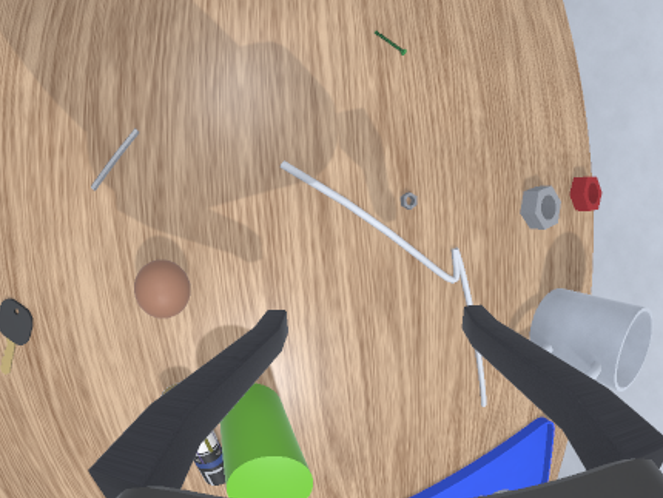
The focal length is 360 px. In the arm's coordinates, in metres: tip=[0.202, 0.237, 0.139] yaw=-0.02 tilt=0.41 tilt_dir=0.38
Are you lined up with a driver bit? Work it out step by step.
Driver bit: pixel (114, 159)
Where the gripper would land: (331, 290)
Gap right in the picture ~ -0.125 m
Gap up in the picture ~ 0.082 m
Picture right, in the arm's axes = (cos(yaw), sin(yaw)) = (cos(-0.02), sin(-0.02)) = (1.000, -0.020)
Picture up, in the arm's axes = (-sin(yaw), cos(yaw)) = (0.020, 1.000)
Move = gap right * picture right + gap up * picture up = -0.125 * (1.000, -0.020) + 0.082 * (0.020, 1.000) = (-0.123, 0.085) m
Target = tip + move = (0.202, 0.237) + (-0.123, 0.085) = (0.079, 0.322) m
Length of the move = sqrt((-0.123)**2 + 0.085**2) = 0.150 m
Lined up (within 0.02 m)? 0.150 >= 0.02, so no
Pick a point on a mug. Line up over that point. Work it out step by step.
Mug: pixel (594, 335)
Where the gripper would land: (331, 290)
Gap right in the picture ~ 0.186 m
Gap up in the picture ~ -0.047 m
Picture right, in the arm's axes = (cos(yaw), sin(yaw)) = (cos(-0.02), sin(-0.02)) = (1.000, -0.020)
Picture up, in the arm's axes = (-sin(yaw), cos(yaw)) = (0.020, 1.000)
Move = gap right * picture right + gap up * picture up = 0.186 * (1.000, -0.020) + (-0.047) * (0.020, 1.000) = (0.185, -0.051) m
Target = tip + move = (0.202, 0.237) + (0.185, -0.051) = (0.387, 0.186) m
Length of the move = sqrt(0.185**2 + (-0.051)**2) = 0.192 m
Lined up to begin with (within 0.02 m)? 0.192 >= 0.02, so no
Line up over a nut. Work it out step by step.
Nut: pixel (412, 201)
Where the gripper would land: (331, 290)
Gap right in the picture ~ 0.056 m
Gap up in the picture ~ 0.054 m
Picture right, in the arm's axes = (cos(yaw), sin(yaw)) = (cos(-0.02), sin(-0.02)) = (1.000, -0.020)
Picture up, in the arm's axes = (-sin(yaw), cos(yaw)) = (0.020, 1.000)
Move = gap right * picture right + gap up * picture up = 0.056 * (1.000, -0.020) + 0.054 * (0.020, 1.000) = (0.057, 0.053) m
Target = tip + move = (0.202, 0.237) + (0.057, 0.053) = (0.259, 0.290) m
Length of the move = sqrt(0.057**2 + 0.053**2) = 0.078 m
Lined up to begin with (within 0.02 m)? 0.078 >= 0.02, so no
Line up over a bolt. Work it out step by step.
Bolt: pixel (390, 42)
Where the gripper would land: (331, 290)
Gap right in the picture ~ 0.044 m
Gap up in the picture ~ 0.162 m
Picture right, in the arm's axes = (cos(yaw), sin(yaw)) = (cos(-0.02), sin(-0.02)) = (1.000, -0.020)
Picture up, in the arm's axes = (-sin(yaw), cos(yaw)) = (0.020, 1.000)
Move = gap right * picture right + gap up * picture up = 0.044 * (1.000, -0.020) + 0.162 * (0.020, 1.000) = (0.047, 0.161) m
Target = tip + move = (0.202, 0.237) + (0.047, 0.161) = (0.249, 0.398) m
Length of the move = sqrt(0.047**2 + 0.161**2) = 0.168 m
Lined up to begin with (within 0.02 m)? 0.168 >= 0.02, so no
